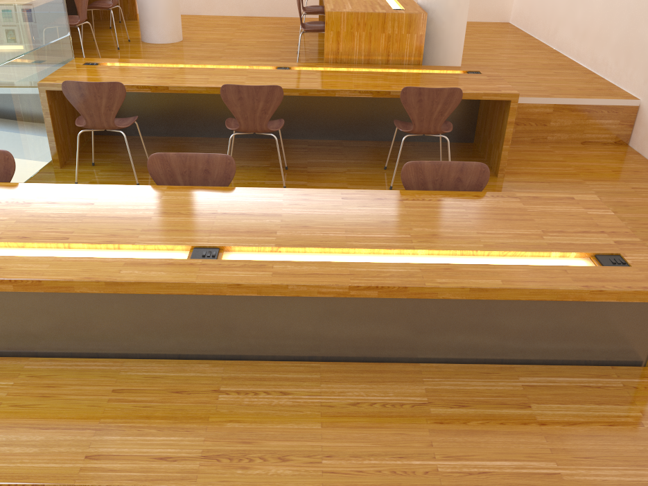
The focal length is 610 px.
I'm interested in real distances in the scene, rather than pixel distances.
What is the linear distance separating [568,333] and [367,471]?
0.87 m

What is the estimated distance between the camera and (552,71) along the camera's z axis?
569 cm

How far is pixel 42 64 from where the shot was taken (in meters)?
4.20

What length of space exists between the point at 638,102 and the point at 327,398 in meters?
4.20

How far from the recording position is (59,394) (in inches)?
75.9

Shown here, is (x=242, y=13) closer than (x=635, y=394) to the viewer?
No

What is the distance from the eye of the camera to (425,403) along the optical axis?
1948mm

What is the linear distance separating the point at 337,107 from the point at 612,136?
227 cm

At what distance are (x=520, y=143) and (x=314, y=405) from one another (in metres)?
3.75

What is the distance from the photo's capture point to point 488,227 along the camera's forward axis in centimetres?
236

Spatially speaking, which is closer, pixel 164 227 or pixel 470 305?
pixel 470 305

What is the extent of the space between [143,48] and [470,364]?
518 centimetres

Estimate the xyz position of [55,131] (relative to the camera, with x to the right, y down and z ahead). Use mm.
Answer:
(-1843, -765, 4181)

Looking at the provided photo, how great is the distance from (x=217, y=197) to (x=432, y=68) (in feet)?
9.01

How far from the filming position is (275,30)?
7.15m

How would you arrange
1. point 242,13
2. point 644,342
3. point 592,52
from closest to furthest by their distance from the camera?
point 644,342
point 592,52
point 242,13

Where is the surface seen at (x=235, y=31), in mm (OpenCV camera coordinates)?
(-1012, -2430, 7044)

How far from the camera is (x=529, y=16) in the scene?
7.44 meters

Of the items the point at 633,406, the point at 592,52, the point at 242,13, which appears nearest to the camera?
the point at 633,406

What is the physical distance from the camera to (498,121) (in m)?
4.38

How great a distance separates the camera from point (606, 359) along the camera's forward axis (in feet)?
7.05

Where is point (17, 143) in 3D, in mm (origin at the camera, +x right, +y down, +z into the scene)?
(-1979, -645, 3937)

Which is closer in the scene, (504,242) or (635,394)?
(635,394)
